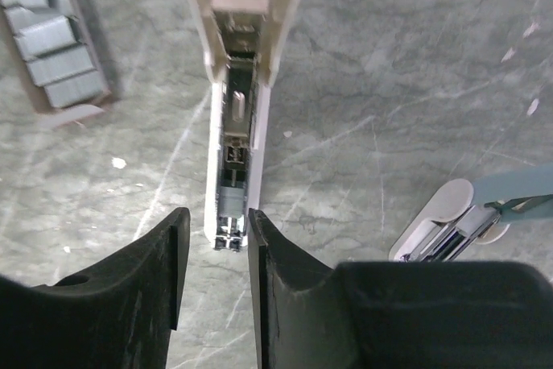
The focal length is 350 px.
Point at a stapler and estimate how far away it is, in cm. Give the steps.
Position in the image: (470, 211)
Opposite edges: (466, 180), (489, 242)
Apparent span = sqrt((489 - 466)^2 + (242 - 180)^2) = 66 px
Physical span ≈ 3.5 cm
Distance = focal length * physical span / apparent span = 350 * 3.5 / 66 = 18.6 cm
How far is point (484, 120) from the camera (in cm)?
18.6
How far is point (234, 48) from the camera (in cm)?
11.9
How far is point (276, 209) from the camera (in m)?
0.206
